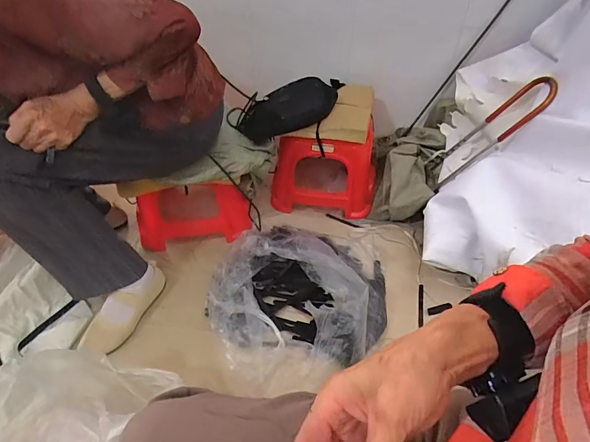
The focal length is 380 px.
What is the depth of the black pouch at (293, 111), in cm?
106.1
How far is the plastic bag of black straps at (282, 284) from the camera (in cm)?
88.7
